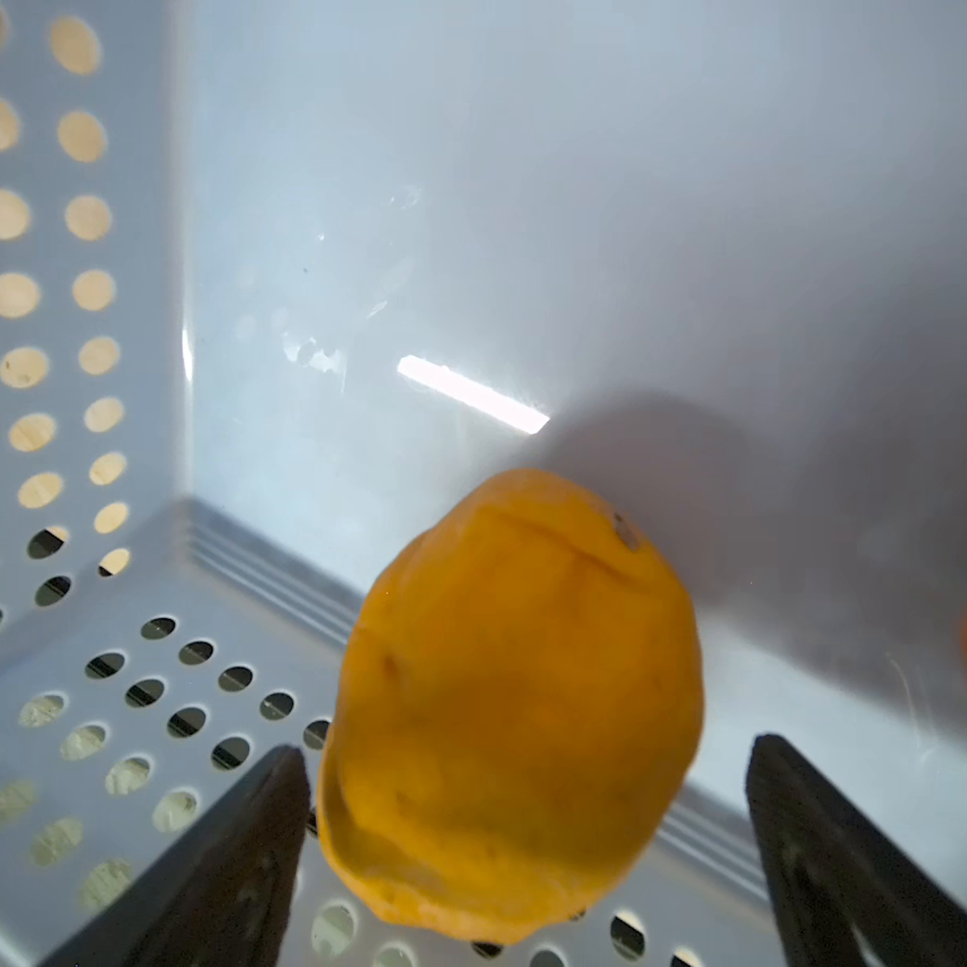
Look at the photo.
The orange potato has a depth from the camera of 7.9cm.
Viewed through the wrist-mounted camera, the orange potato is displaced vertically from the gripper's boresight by 2.3cm up.
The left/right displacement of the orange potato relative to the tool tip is 0.3cm left.
